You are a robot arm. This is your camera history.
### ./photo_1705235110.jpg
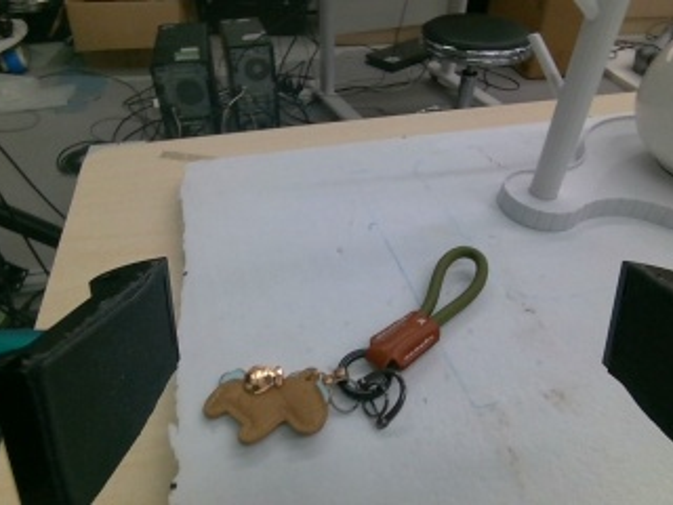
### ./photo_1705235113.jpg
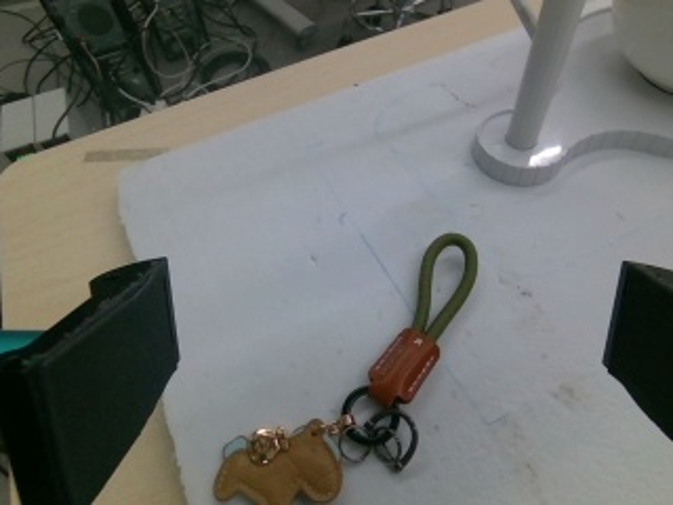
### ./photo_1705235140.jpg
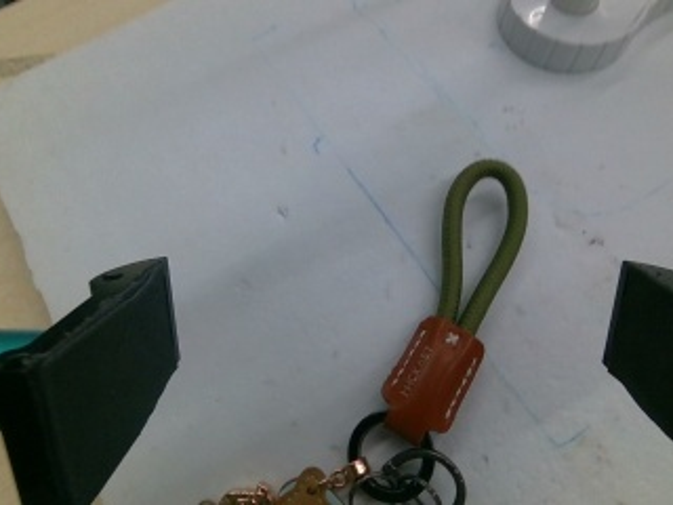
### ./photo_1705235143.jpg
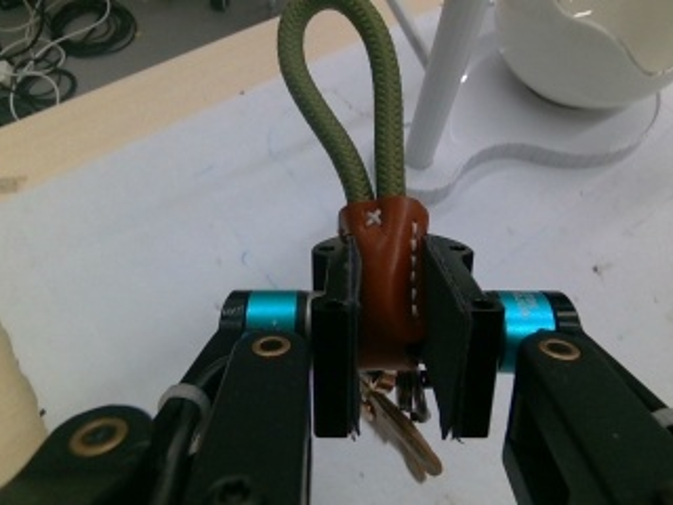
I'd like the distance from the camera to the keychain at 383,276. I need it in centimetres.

approximately 10.4 cm

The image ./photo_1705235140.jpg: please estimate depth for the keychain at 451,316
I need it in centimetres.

approximately 15.7 cm

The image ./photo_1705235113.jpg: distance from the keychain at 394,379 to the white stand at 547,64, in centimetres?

approximately 18.6 cm

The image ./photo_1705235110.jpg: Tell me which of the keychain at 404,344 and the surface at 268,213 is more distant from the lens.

the surface at 268,213

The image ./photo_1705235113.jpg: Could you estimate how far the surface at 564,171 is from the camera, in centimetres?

approximately 29.6 cm

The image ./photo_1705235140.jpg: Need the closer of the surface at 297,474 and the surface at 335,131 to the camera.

the surface at 297,474

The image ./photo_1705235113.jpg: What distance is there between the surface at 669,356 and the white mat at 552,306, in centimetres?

approximately 17.6 cm

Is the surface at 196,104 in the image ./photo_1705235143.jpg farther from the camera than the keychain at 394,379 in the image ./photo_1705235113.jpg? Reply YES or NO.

YES

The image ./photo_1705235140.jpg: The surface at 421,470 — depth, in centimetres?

approximately 14.2 cm

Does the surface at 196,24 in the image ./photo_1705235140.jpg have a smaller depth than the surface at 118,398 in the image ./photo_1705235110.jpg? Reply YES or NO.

NO

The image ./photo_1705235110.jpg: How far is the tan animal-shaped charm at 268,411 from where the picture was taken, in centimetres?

approximately 21.0 cm

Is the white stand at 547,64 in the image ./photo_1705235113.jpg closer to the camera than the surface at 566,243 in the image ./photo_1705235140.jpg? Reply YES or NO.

NO

